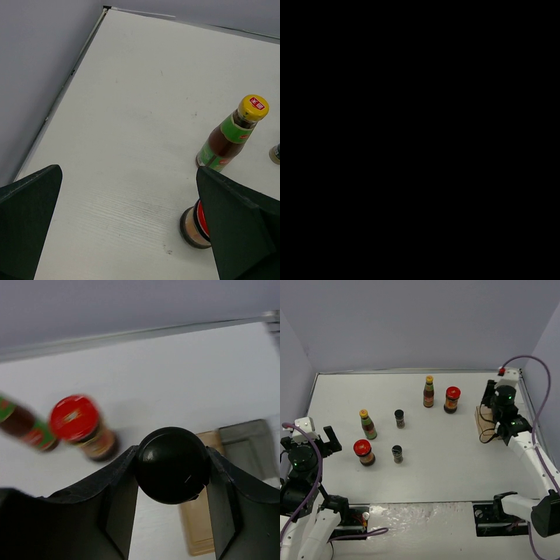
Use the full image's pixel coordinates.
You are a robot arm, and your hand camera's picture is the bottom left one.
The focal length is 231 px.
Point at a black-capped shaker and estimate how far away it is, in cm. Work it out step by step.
Position in the image: (172, 465)
Opposite edges: (172, 427), (172, 504)
Apparent span = 504 - 427 = 77 px
True span ~ 4.2 cm
Distance = focal length * true span / apparent span = 231 * 4.2 / 77 = 12.6 cm
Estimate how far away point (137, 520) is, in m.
0.364
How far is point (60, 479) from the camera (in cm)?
39.6
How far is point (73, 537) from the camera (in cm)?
5.7
